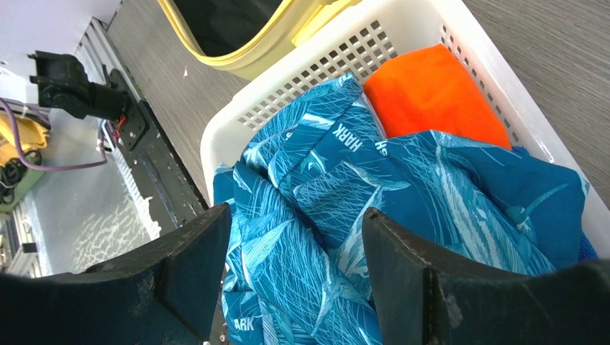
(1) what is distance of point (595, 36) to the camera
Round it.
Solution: 0.25 m
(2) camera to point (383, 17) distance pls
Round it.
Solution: 0.25 m
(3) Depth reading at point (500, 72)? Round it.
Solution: 0.19 m
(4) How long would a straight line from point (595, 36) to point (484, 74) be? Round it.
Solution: 0.14 m
